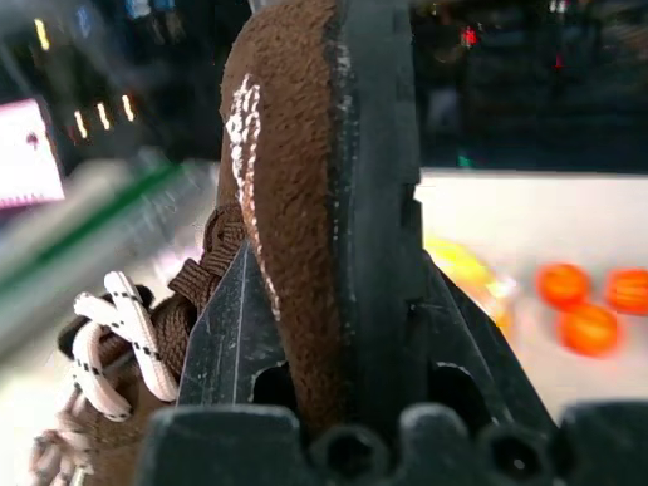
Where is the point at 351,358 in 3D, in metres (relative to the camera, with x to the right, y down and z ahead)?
(0.004, 0.017, 0.073)

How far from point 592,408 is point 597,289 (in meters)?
0.418

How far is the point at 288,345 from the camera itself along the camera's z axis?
74mm

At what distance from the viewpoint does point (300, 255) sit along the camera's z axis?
0.074 metres

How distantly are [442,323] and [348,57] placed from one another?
45 millimetres

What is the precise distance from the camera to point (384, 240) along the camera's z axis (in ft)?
0.248

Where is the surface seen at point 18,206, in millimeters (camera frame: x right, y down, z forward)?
(-593, -70, 919)

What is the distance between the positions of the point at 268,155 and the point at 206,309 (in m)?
0.027

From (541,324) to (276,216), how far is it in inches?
15.52

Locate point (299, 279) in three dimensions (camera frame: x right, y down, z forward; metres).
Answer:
(-0.004, 0.005, 0.074)

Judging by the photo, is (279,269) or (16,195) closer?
(279,269)

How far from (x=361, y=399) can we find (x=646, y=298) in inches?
16.42

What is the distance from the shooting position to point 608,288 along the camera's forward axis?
1.403ft

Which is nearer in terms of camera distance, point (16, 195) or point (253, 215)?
point (253, 215)

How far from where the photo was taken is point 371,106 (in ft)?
0.239

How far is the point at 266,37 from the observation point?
7.2 cm

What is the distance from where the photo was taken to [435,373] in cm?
7.8

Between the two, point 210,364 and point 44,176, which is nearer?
point 210,364

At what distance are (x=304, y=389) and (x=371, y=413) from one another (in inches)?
0.40

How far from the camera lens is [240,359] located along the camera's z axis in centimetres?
7.4

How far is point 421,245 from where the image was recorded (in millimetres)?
78
